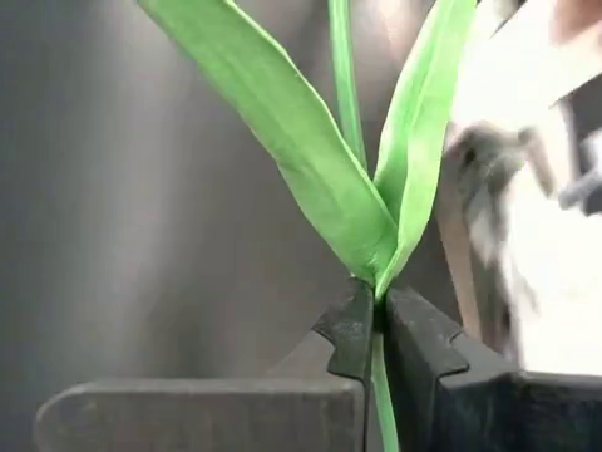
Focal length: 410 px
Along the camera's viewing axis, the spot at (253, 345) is 21 centimeters out.
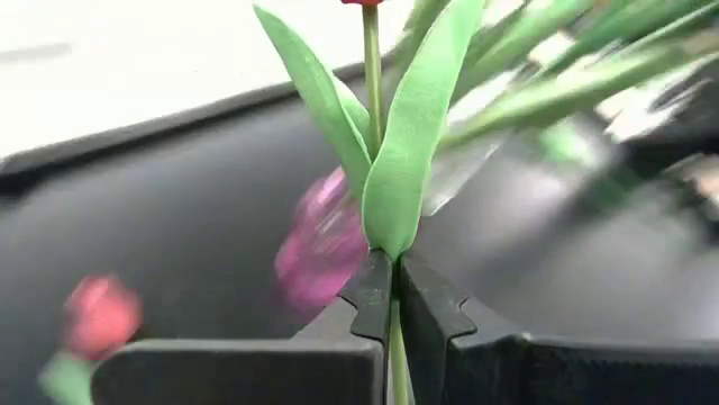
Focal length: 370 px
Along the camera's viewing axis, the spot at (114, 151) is 32 centimeters out.
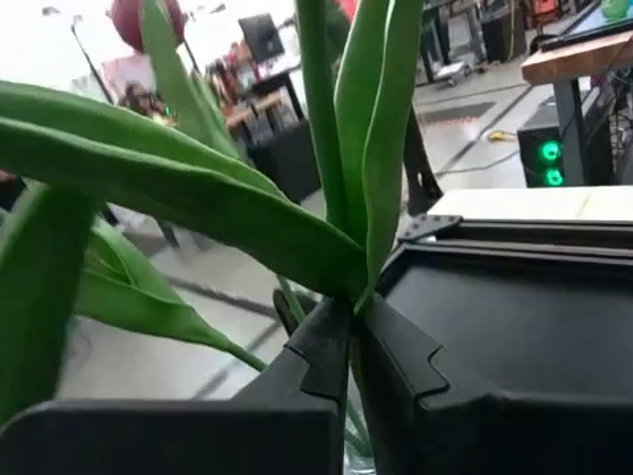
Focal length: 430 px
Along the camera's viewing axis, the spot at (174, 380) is 201 centimeters out.
